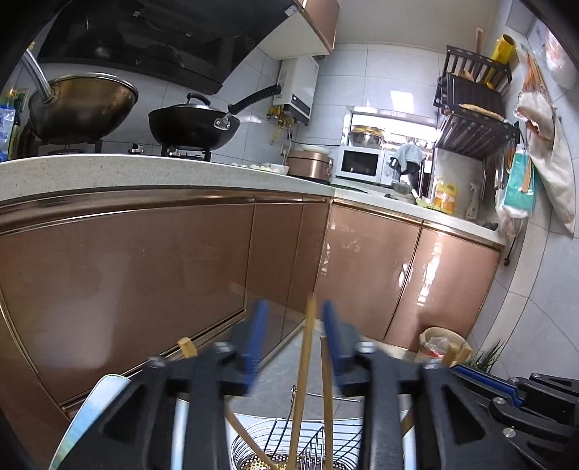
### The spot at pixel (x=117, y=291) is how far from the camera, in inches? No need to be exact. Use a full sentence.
In this image, the depth of the spot at pixel (x=117, y=291) is roughly 10 inches.

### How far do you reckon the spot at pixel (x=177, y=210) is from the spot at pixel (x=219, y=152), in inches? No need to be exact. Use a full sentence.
The estimated distance from the spot at pixel (x=219, y=152) to the spot at pixel (x=177, y=210) is 34 inches.

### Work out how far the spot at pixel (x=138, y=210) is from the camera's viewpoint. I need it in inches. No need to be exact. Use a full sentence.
The camera's distance to the spot at pixel (x=138, y=210) comes out to 11 inches.

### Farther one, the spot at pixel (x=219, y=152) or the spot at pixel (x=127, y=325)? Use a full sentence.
Of the spot at pixel (x=219, y=152) and the spot at pixel (x=127, y=325), the more remote from the camera is the spot at pixel (x=219, y=152).

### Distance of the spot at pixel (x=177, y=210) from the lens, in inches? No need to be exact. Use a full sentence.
The distance from the camera to the spot at pixel (x=177, y=210) is 13 inches.

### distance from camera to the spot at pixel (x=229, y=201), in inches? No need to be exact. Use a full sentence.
The spot at pixel (x=229, y=201) is at a depth of 18 inches.

